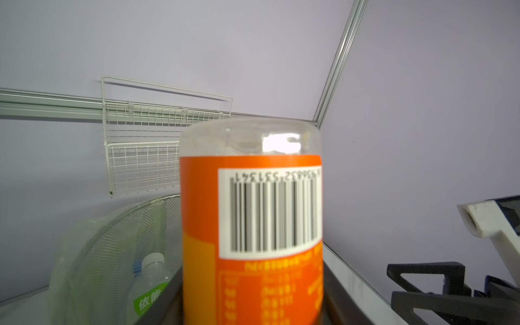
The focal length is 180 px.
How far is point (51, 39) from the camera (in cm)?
27.1
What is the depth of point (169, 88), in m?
0.392
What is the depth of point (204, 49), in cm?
39.9
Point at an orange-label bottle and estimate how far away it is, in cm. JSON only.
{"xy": [253, 257], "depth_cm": 5.5}
